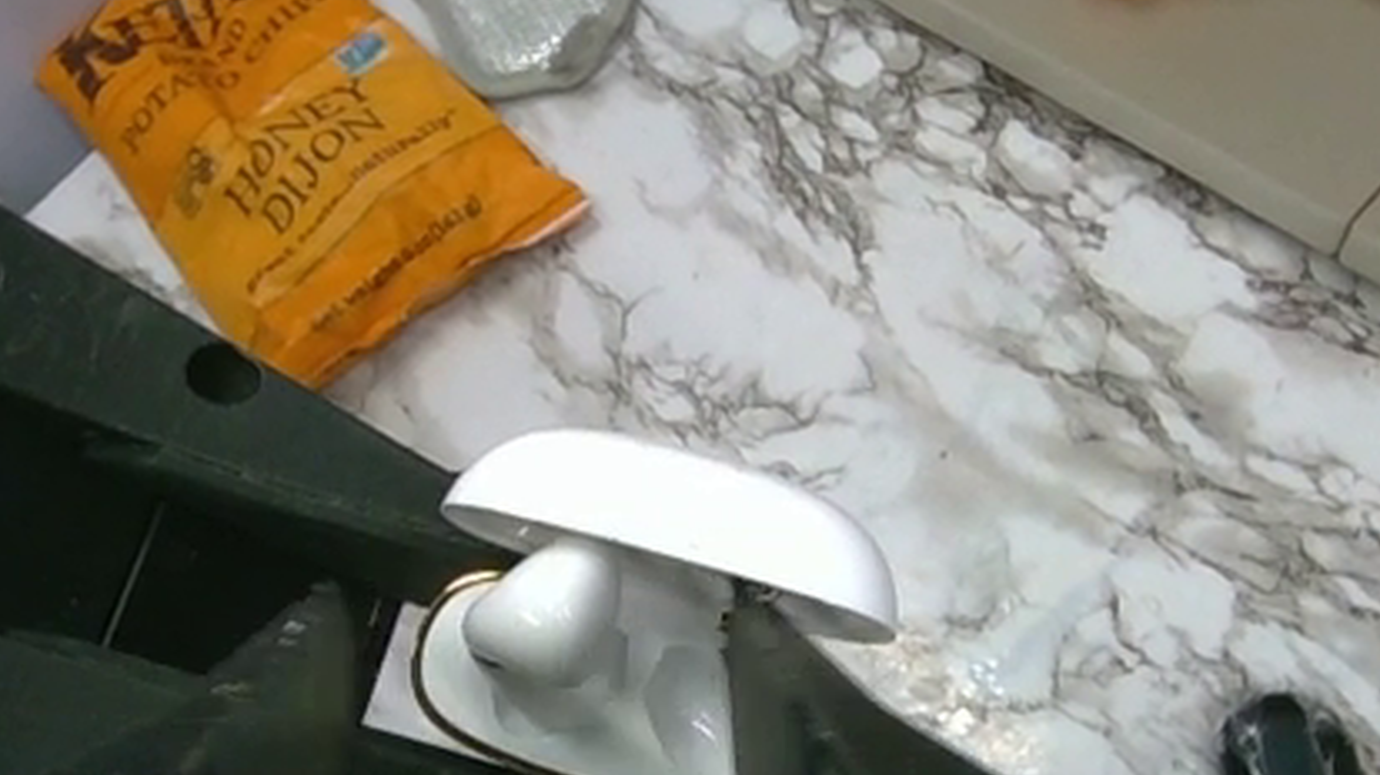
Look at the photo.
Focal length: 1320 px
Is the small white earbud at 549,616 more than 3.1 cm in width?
No
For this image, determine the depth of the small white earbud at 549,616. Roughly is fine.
14 cm
